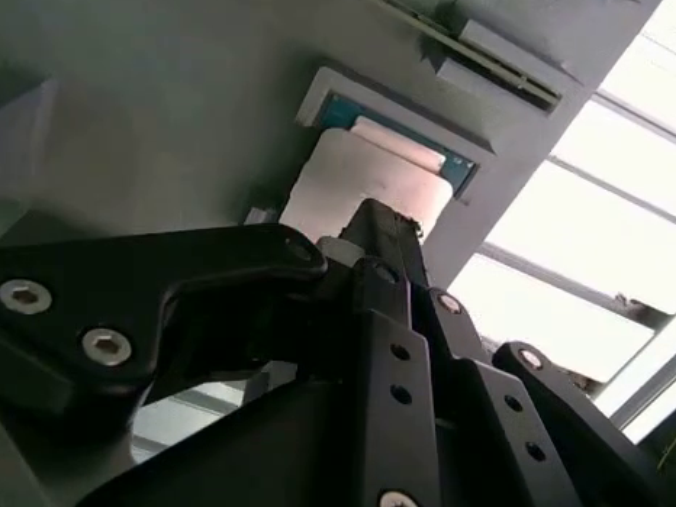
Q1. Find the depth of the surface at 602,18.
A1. Roughly 0.155 metres from the viewpoint.

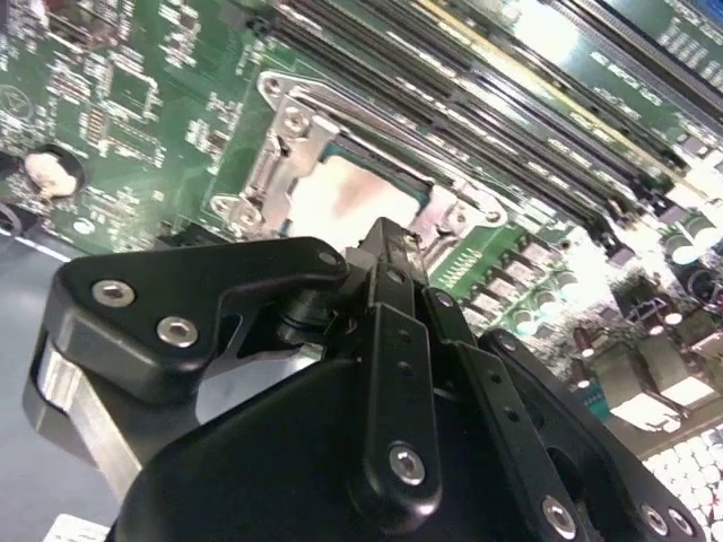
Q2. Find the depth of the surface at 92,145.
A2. Roughly 0.178 metres from the viewpoint.

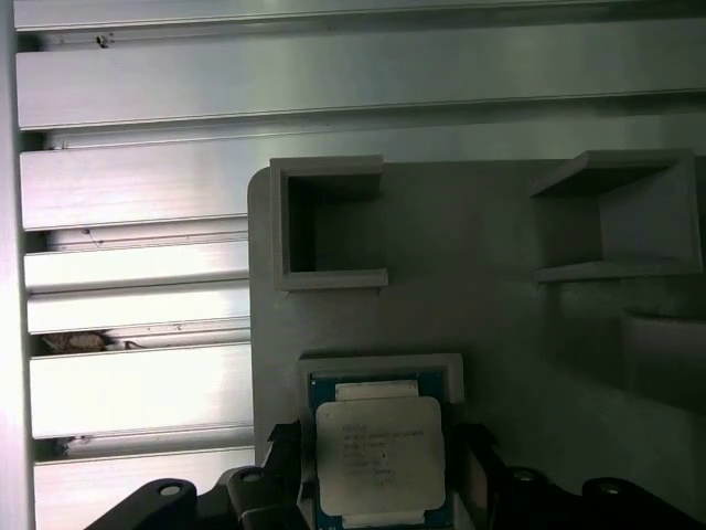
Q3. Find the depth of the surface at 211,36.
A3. Roughly 0.173 metres from the viewpoint.

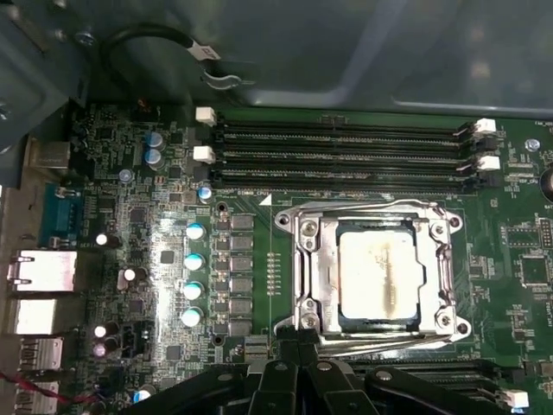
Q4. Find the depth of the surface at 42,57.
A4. Roughly 0.116 metres from the viewpoint.

